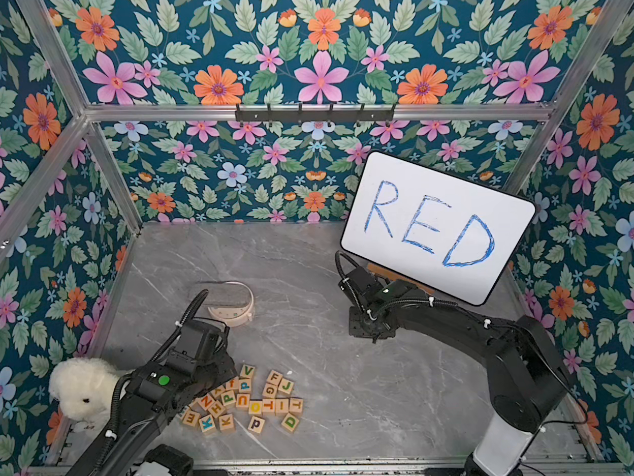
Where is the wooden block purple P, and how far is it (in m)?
(256, 425), 0.810 m
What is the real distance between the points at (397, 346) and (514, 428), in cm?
45.8
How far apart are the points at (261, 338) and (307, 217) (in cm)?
46.1
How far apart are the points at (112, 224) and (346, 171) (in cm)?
73.2
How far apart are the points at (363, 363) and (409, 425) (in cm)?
16.9
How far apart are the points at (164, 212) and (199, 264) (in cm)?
24.5
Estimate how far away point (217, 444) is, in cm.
81.2
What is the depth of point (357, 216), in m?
1.035
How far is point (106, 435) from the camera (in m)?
0.477
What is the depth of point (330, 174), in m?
1.125
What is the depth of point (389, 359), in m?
0.936
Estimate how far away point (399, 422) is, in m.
0.842
